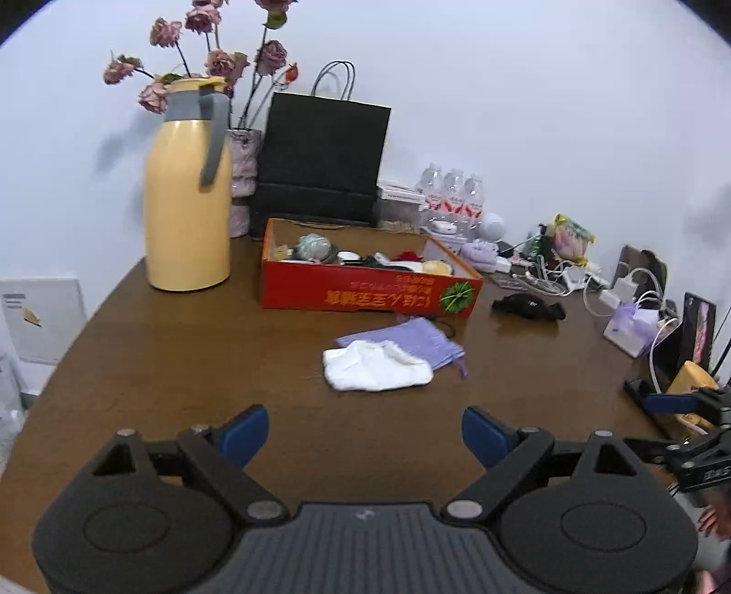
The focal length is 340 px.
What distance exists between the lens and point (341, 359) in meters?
0.360

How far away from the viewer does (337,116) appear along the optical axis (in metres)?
0.586

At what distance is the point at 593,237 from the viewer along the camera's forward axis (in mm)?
957

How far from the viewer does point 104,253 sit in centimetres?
69.4

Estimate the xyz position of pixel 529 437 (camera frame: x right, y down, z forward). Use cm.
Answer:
(5.0, 3.3, 9.2)

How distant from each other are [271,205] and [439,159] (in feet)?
1.428

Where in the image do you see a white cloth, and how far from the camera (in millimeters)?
[374, 368], 358 millimeters

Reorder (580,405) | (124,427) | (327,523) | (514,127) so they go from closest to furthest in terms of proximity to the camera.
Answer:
(327,523)
(124,427)
(580,405)
(514,127)

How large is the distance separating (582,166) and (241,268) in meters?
1.038

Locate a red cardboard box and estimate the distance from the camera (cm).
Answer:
[365,292], 46.2 cm

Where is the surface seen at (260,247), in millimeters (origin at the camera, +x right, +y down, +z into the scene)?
(-212, -164, 641)

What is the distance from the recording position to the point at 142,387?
0.278 m

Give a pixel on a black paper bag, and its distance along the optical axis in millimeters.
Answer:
(320, 165), 634 millimeters

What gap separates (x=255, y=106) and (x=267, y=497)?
2.603 feet

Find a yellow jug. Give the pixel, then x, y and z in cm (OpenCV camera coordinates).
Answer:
(187, 201), at (-23.7, -16.9, 37.9)

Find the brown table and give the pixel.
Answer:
(182, 365)

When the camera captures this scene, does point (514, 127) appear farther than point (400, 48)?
Yes

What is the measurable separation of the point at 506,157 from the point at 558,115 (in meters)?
0.247

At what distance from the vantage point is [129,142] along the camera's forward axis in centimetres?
57.2

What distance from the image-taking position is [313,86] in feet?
2.029

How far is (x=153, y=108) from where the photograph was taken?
1.317ft

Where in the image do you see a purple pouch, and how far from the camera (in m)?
[410,341], 0.428 m

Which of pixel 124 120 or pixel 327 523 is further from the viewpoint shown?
pixel 124 120
